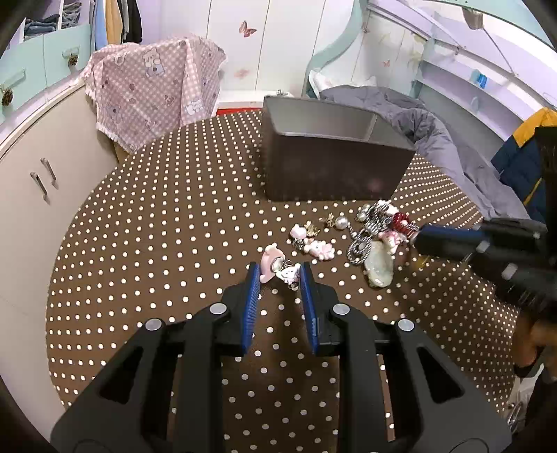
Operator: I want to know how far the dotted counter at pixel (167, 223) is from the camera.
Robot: 6.3 in
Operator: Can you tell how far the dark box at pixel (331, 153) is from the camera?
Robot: 6.4 in
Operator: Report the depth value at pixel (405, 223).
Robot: 6.8 in
